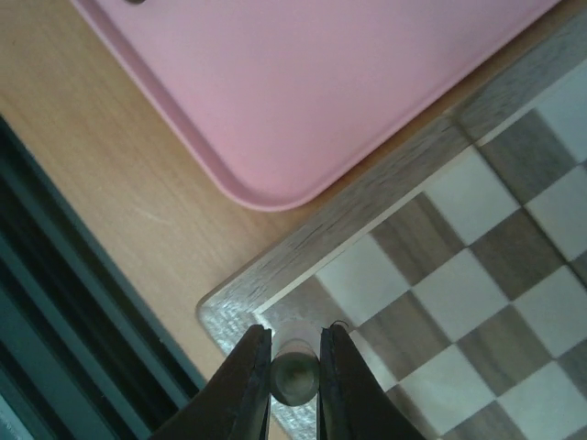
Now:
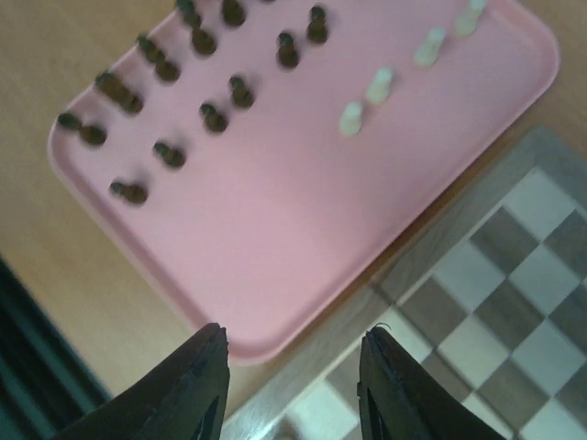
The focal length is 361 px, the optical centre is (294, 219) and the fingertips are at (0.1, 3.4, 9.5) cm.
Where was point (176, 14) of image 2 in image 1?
out of view
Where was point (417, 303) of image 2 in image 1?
[506, 145]
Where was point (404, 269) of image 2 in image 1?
[495, 97]
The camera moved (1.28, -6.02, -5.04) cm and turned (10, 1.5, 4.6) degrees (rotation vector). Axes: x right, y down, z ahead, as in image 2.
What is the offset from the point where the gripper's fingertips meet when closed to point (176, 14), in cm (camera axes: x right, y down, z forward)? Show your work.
Match in image 1: out of view, so can't triangulate
Estimated depth ≈ 25.8 cm
Right of the camera ≈ -8.5 cm
Down from the camera ≈ -14.9 cm
From the fingertips = (right, down, depth) - fingertips = (-8.5, -14.9, 25.8) - (0.1, 3.4, 9.5) = (-8.6, -18.3, 16.3) cm
Would closing now pinch that exact spot? no
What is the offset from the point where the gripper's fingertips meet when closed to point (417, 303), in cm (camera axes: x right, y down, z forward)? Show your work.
Match in image 1: (506, 145)
Lens distortion: small
Corrected for the turn = (506, 145) rotated by (-10, -1.5, -4.6) degrees = (485, 194)
Shift in y = 194 - 303 = -109 px
Pixels from centre = 194 - 219 = -25 px
Depth = (focal length × move down - pixels from centre × move ahead) / shift = (361 × (-6.02) - (-25) × (-5.04)) / (-109) = (-2173.22 - 126) / (-109) = -2299.22 / (-109) = 21.1 cm
Right of the camera = (x - centre x) × depth / focal length = (417 - 294) × 21.1 / 361 = 7.2 cm
Down from the camera = (y - centre y) × depth / focal length = (303 - 219) × 21.1 / 361 = 4.9 cm
From the fingertips = (right, down, depth) - fingertips = (7.2, 4.9, 21.1) - (0.1, 3.4, 9.5) = (7.1, 1.5, 11.6) cm
Would closing now pinch that exact spot? no
